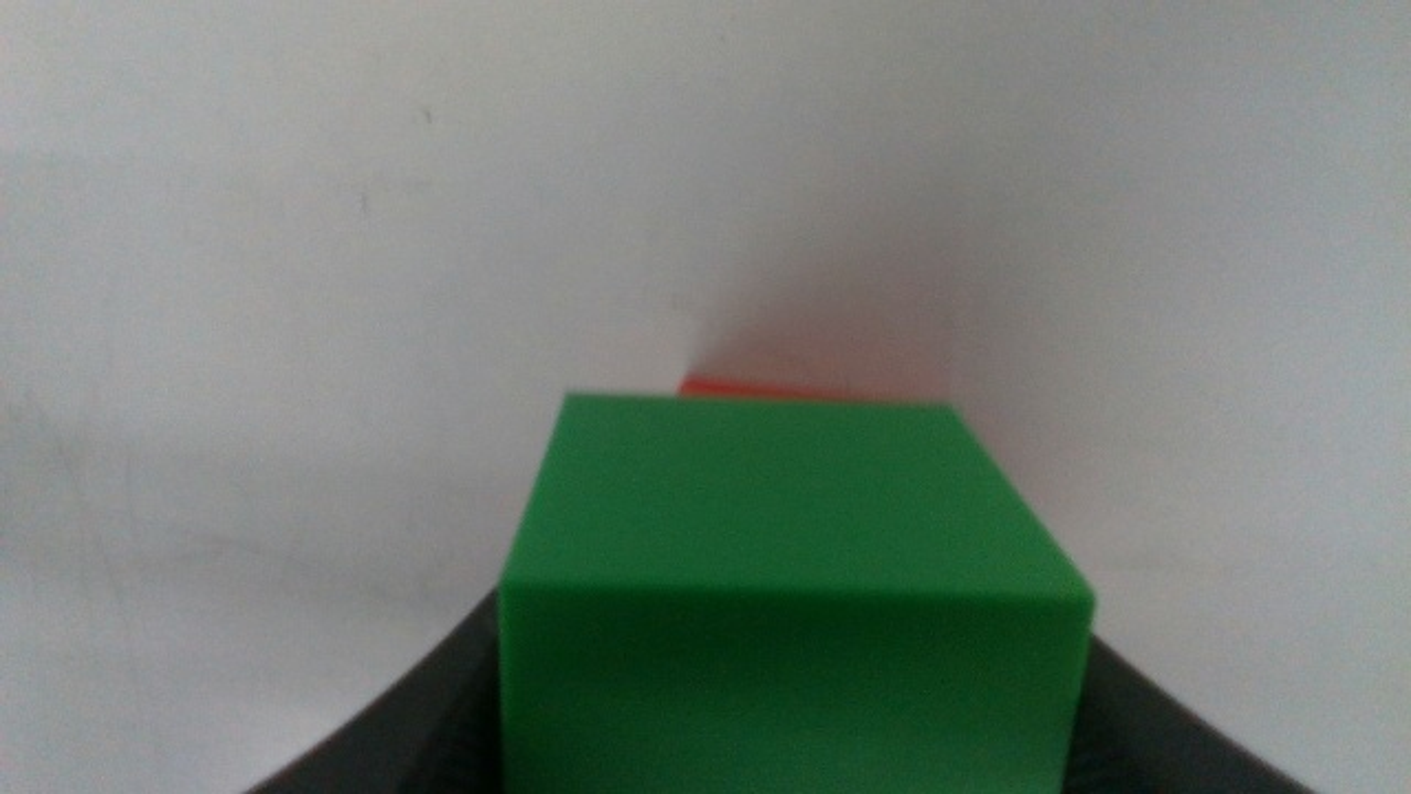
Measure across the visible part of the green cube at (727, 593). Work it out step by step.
Real size ≈ 5.4 cm
Opposite edges: (499, 593), (1090, 593)
Apparent size = 1090 - 499 = 591 px
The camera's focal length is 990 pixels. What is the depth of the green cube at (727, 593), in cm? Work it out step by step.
Depth = focal length * real size / apparent size = 990 * 5.4 / 591 = 9.0 cm
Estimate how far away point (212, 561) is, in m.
0.190
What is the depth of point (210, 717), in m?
0.197
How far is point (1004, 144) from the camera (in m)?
0.165
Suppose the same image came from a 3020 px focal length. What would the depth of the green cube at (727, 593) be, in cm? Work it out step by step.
Depth = focal length * real size / apparent size = 3020 * 5.4 / 591 = 27.6 cm
